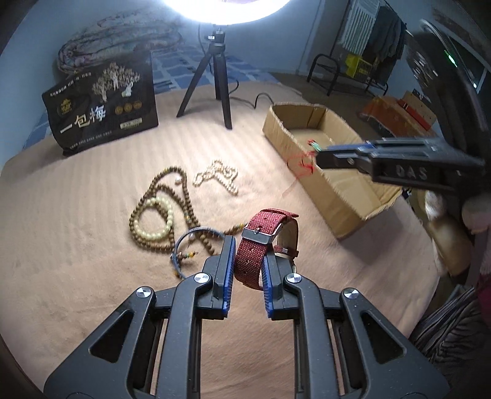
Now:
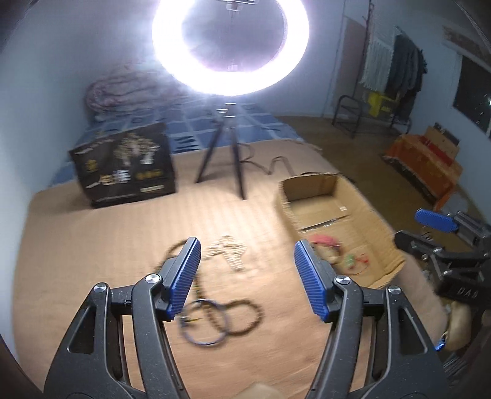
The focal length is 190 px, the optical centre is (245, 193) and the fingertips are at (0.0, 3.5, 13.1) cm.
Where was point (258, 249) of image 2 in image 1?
[253, 172]
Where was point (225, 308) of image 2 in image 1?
[225, 237]
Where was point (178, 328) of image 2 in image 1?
[172, 270]
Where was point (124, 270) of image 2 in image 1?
[102, 211]
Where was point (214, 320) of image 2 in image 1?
[212, 253]
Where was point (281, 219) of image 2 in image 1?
[272, 146]
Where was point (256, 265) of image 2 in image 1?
[253, 188]
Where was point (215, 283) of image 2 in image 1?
[210, 210]
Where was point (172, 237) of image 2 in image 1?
[157, 167]
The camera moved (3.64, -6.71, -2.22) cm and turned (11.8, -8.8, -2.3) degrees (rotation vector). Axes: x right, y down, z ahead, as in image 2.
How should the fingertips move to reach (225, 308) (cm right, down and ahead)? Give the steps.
In image 1: (225, 237)
Lens distortion: too large to triangulate
Depth by eye ≈ 23.7 cm
Right of the camera ≈ -2.9 cm
Down from the camera ≈ 16.6 cm
From the fingertips = (right, down, depth) − fingertips = (-2.9, 16.6, 23.7) − (0.0, 3.5, 13.1) = (-2.9, 13.1, 10.6) cm
Would closing now pinch that exact spot? no
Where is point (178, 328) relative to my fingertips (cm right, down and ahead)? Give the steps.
In image 1: (172, 270)
Lens distortion: too large to triangulate
Depth by eye ≈ 20.4 cm
Right of the camera ≈ -9.4 cm
Down from the camera ≈ 18.9 cm
From the fingertips = (right, down, depth) − fingertips = (-9.4, 18.9, 20.4) − (0.0, 3.5, 13.1) = (-9.4, 15.4, 7.3) cm
Would closing now pinch that exact spot? no
